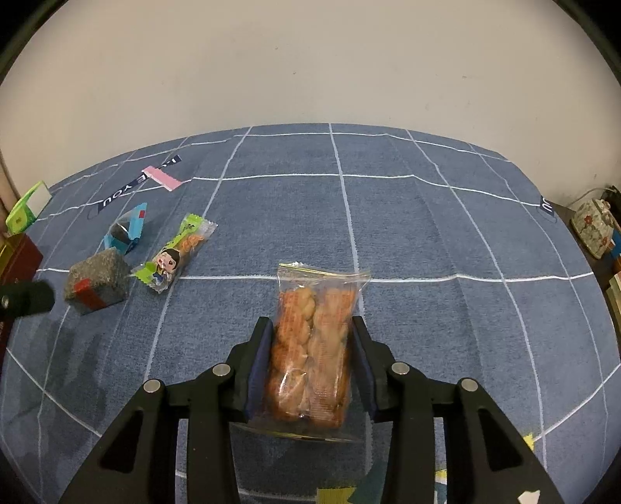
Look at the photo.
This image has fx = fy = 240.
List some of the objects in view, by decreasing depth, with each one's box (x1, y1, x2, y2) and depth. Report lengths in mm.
- blue snack wrapper: [104, 203, 147, 255], 157 mm
- green snack packet: [132, 214, 217, 293], 136 mm

